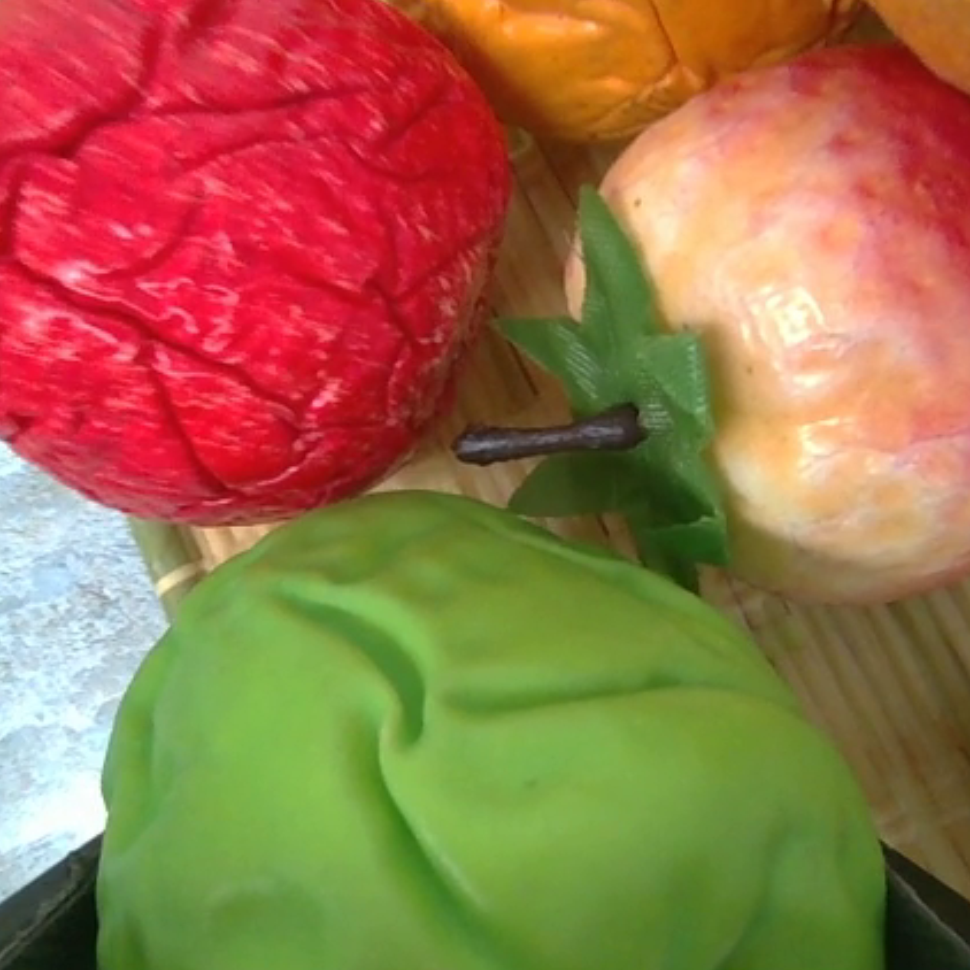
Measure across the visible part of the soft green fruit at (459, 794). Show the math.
Actual size ~ 6.4 cm
Edge pixels: (104, 794), (860, 794)
Apparent size = 860 - 104 = 756 px
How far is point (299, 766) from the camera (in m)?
0.07
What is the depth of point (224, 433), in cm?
8.8
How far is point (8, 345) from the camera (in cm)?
8.5
